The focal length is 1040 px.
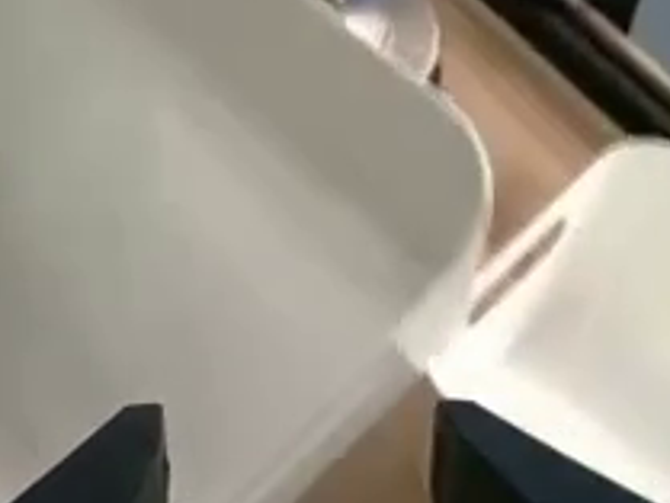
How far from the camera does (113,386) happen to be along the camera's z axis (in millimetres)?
253

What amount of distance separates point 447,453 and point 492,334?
311 mm

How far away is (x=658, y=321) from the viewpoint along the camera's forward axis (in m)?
0.413

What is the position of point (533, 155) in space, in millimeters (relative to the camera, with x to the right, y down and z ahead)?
(89, -44, 495)

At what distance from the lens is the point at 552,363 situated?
41.4 cm

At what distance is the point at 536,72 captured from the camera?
0.527 metres

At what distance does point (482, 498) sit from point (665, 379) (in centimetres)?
33.4

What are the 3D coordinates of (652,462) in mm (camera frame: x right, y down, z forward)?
(113, 77, 392)

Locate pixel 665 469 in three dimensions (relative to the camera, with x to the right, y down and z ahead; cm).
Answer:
(11.7, 7.9, 39.0)

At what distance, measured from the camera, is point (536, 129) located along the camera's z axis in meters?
0.505

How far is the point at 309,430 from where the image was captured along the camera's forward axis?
234 mm

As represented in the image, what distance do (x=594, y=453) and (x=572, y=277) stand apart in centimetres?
6.6

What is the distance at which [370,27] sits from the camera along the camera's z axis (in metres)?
0.489

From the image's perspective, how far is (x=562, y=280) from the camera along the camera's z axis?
409 millimetres

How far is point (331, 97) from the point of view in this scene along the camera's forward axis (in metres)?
0.243
